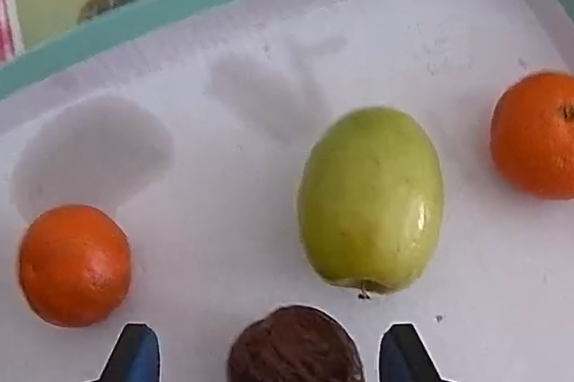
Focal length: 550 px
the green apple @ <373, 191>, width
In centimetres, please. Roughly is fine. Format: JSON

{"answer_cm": 4}

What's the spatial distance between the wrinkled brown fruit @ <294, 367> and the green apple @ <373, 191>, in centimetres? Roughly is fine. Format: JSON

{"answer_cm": 5}

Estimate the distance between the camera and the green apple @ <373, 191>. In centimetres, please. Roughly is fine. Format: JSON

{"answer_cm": 13}

